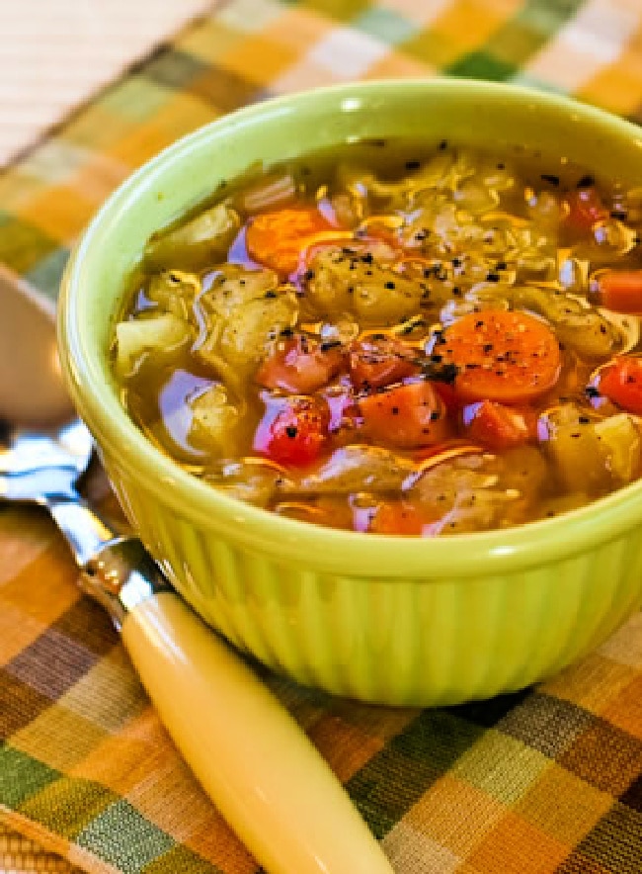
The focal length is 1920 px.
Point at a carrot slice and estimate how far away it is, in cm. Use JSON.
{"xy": [501, 356], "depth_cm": 36.4}
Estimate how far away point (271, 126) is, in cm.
40.5
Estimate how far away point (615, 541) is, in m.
0.33
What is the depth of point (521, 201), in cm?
40.9
